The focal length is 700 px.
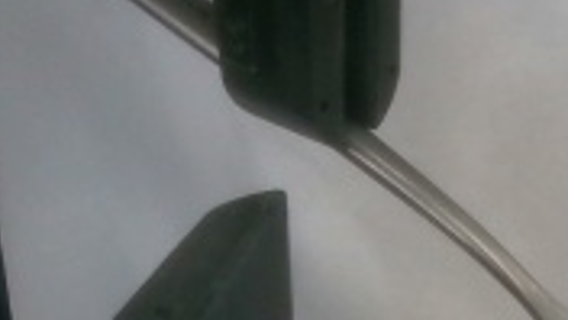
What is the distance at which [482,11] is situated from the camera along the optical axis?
0.233 meters

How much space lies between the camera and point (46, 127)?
204 mm

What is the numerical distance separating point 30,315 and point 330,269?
0.069 m

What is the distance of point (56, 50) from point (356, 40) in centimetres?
11.8

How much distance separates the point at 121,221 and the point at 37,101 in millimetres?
46

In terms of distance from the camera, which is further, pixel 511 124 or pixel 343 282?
pixel 511 124

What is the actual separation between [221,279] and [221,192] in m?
0.114

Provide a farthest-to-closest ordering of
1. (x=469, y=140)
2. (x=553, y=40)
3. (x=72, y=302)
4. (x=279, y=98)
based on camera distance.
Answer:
(x=553, y=40) → (x=469, y=140) → (x=72, y=302) → (x=279, y=98)

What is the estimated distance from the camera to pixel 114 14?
22.7 cm

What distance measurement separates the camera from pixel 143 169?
196mm

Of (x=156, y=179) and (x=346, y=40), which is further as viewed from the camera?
(x=156, y=179)

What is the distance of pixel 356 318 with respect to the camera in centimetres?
17.1

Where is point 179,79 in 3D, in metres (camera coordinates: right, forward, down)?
(-0.029, 0.214, -0.023)

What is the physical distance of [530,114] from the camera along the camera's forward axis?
0.208 metres

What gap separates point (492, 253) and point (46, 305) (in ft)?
0.357

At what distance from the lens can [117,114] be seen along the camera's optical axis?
0.207m

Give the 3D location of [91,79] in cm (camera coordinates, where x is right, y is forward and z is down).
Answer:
(-5.2, 21.3, -2.2)

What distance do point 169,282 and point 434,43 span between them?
6.48 inches

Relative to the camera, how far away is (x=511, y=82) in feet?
0.704

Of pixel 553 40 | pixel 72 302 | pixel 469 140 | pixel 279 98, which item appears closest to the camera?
pixel 279 98

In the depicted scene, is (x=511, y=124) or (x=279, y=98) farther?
(x=511, y=124)

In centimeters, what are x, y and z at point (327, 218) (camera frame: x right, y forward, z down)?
(1.2, 18.7, 1.5)

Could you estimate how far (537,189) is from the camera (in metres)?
0.192
